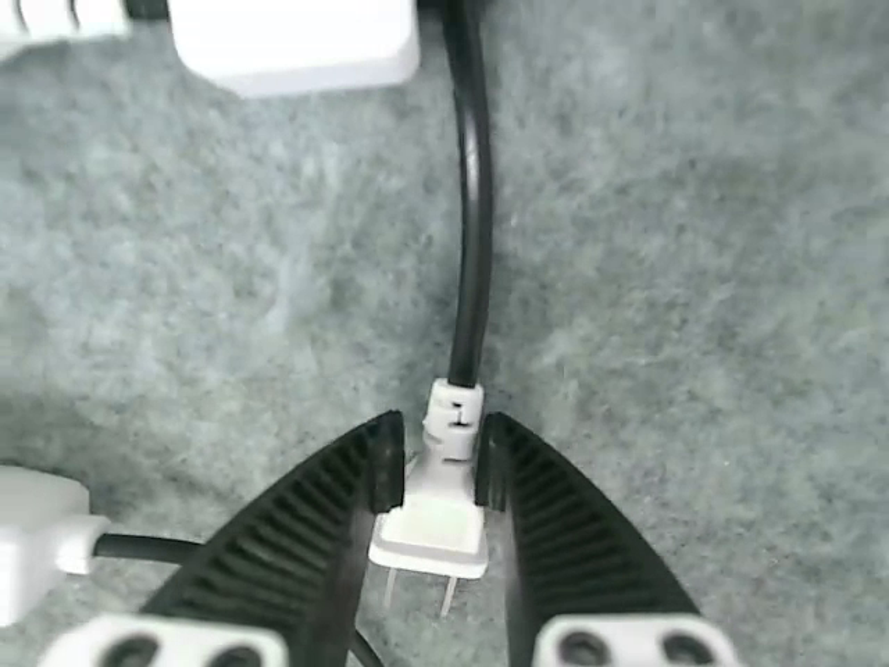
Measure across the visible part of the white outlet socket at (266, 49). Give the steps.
Physical span ≈ 3.1 cm
Edge pixels: (177, 49), (418, 49)
Span in the image = 418 − 177 = 241 px
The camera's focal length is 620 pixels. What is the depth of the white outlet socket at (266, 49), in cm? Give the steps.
Distance from the camera = focal length × physical span ÷ span in the image = 620 × 3.1 ÷ 241 = 8.0 cm
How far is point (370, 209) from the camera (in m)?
0.11
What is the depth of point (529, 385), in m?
0.12
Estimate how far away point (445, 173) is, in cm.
10.9
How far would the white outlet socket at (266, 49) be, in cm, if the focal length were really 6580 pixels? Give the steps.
Distance from the camera = focal length × physical span ÷ span in the image = 6580 × 3.1 ÷ 241 = 84.6 cm
